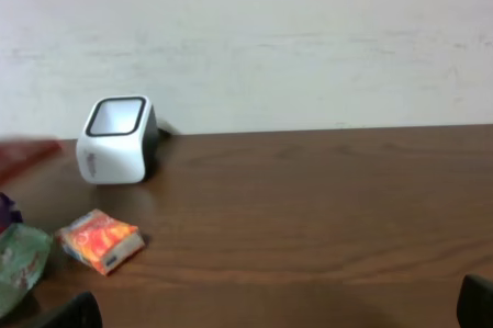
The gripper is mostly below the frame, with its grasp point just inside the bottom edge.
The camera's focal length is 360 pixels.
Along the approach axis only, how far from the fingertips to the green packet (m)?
I'd say 0.170 m.
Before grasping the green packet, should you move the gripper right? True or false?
false
